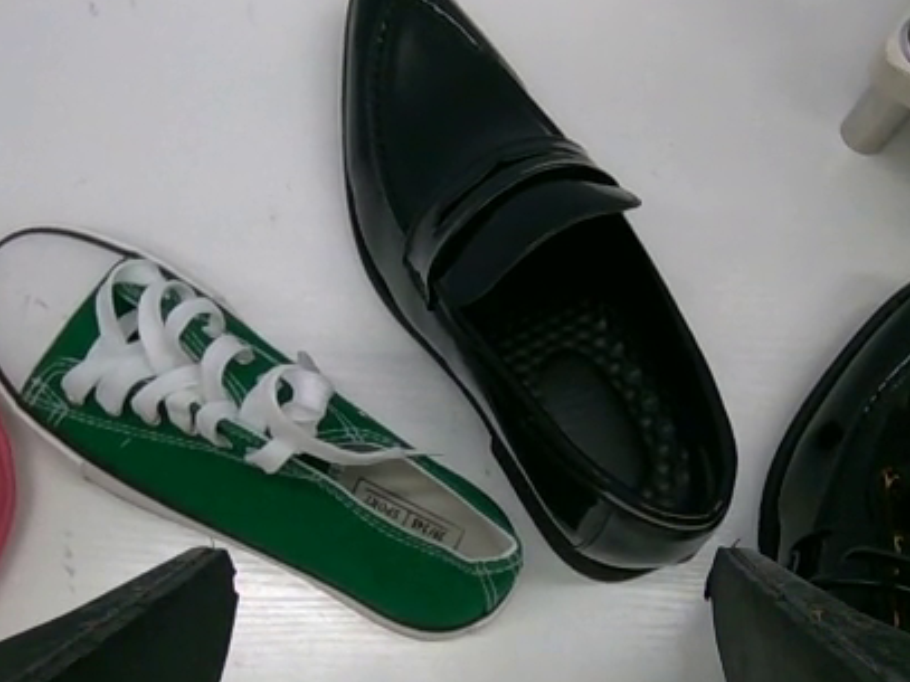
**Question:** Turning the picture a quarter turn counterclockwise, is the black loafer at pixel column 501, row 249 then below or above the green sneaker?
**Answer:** Above.

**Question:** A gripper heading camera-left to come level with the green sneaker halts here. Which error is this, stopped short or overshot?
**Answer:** Stopped short.

